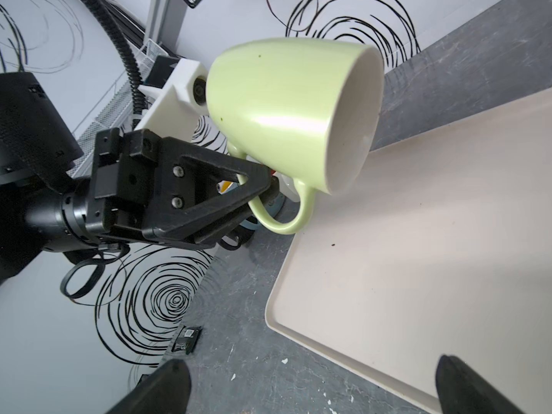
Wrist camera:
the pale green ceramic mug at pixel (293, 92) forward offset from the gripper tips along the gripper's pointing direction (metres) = 0.09
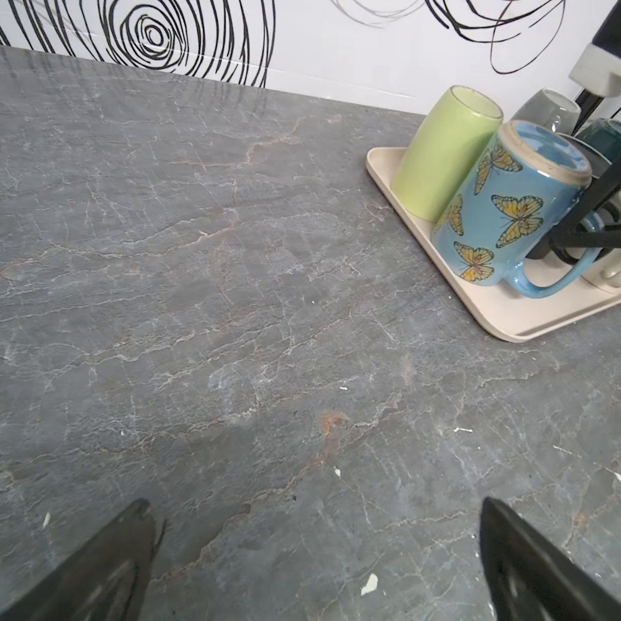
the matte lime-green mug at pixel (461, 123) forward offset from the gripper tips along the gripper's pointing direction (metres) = 0.30
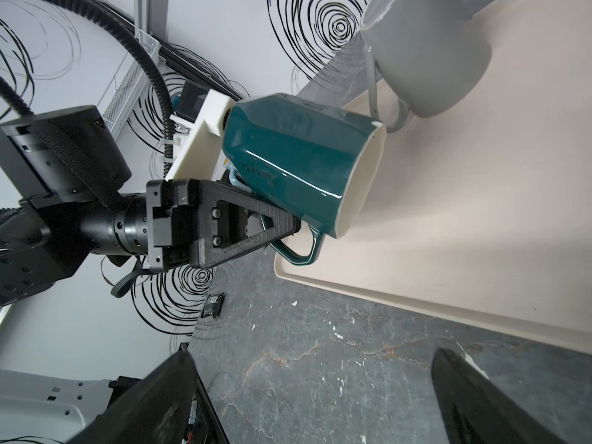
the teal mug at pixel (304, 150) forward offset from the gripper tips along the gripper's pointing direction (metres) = 0.10
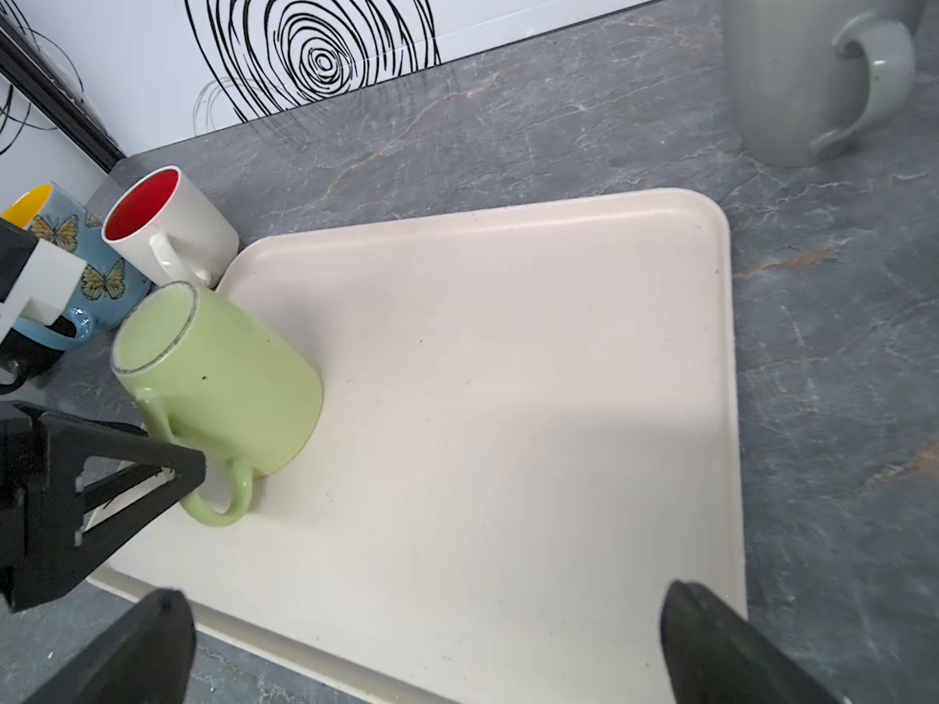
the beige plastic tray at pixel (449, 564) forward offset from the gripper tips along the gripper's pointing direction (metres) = 0.11
